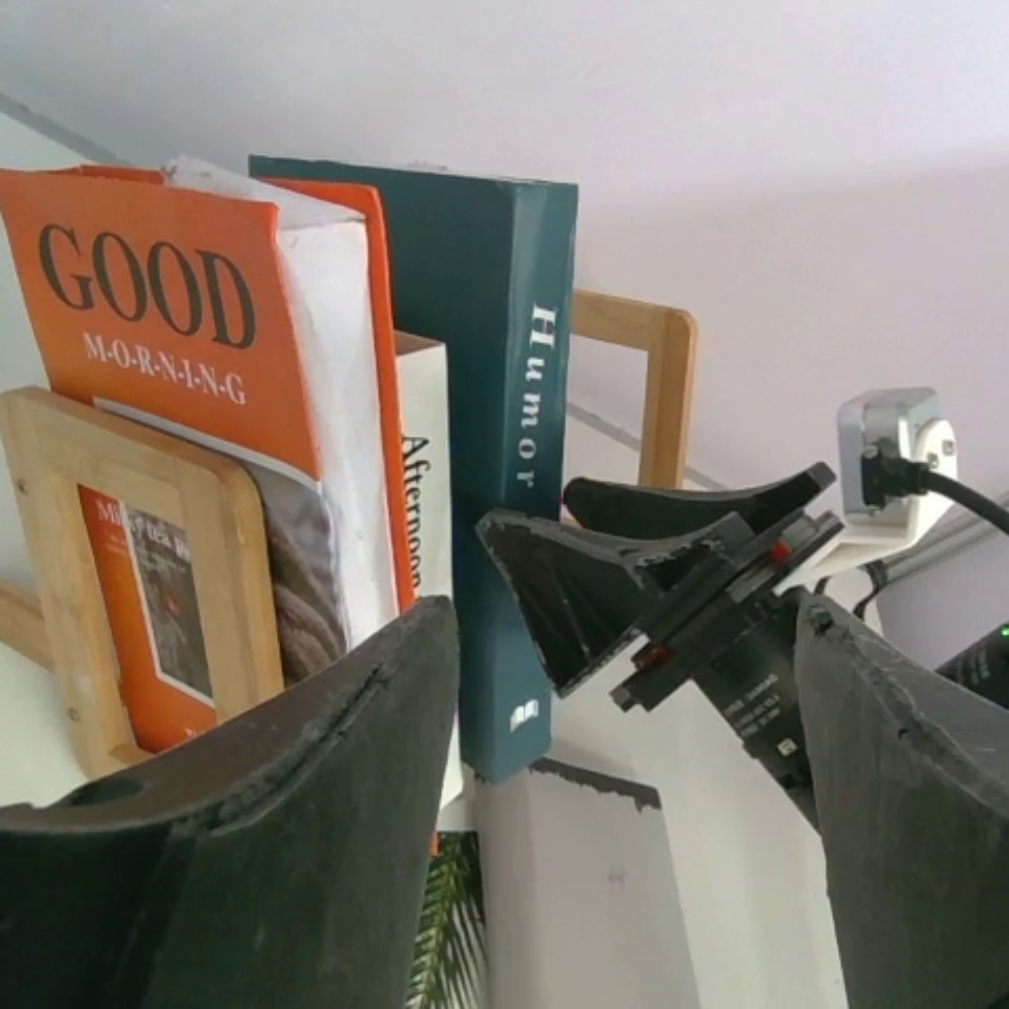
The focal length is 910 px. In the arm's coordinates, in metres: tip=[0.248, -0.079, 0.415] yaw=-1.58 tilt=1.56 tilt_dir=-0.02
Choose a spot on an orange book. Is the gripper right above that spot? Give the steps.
Orange book: pixel (200, 274)
Spot straight below the gripper: (8, 994)
Offset right in the image ≈ -0.069 m, ignoring height (the point only appears right of the landing spot because of the viewpoint)
Offset up in the image ≈ 0.160 m
Image right, in the arm's axes = (cos(yaw), sin(yaw)) = (cos(-1.58), sin(-1.58)) = (-0.009, -1.000)
Image up, in the arm's axes = (-sin(yaw), cos(yaw)) = (1.000, -0.009)
Move = offset right · image right + offset up · image up = -0.069 · (-0.009, -1.000) + 0.160 · (1.000, -0.009) = (0.161, 0.068) m
Goal = tip + move = (0.248, -0.079) + (0.161, 0.068) = (0.409, -0.011) m
Length of the move = √(0.161² + 0.068²) = 0.175 m
Lined up (within 0.02 m)? 0.175 ≥ 0.02, so no
